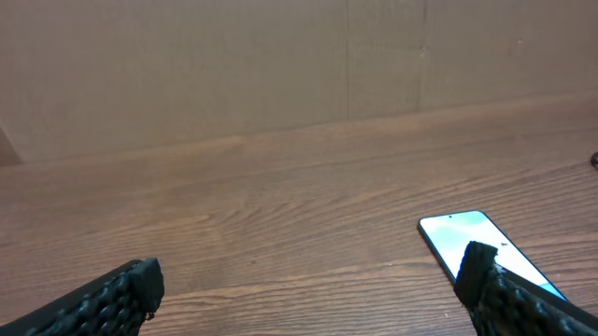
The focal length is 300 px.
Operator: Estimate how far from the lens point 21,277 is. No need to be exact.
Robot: I'd estimate 332 millimetres.
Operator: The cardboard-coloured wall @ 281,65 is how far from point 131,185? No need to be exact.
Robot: 330 millimetres or so.
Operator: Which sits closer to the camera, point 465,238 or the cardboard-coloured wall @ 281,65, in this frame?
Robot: That's point 465,238.
